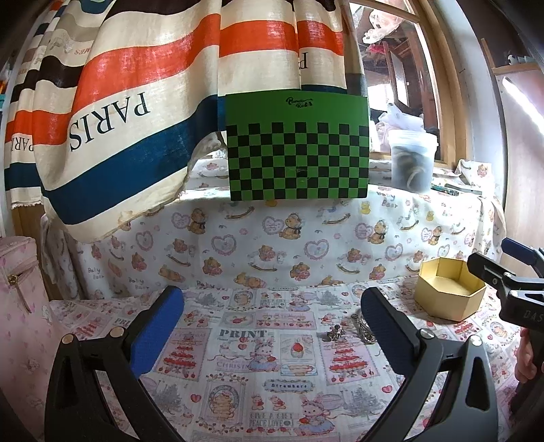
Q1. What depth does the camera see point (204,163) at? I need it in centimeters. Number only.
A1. 37.0

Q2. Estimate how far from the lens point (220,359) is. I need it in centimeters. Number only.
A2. 17.8

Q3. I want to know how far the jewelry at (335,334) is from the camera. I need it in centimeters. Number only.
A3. 21.0

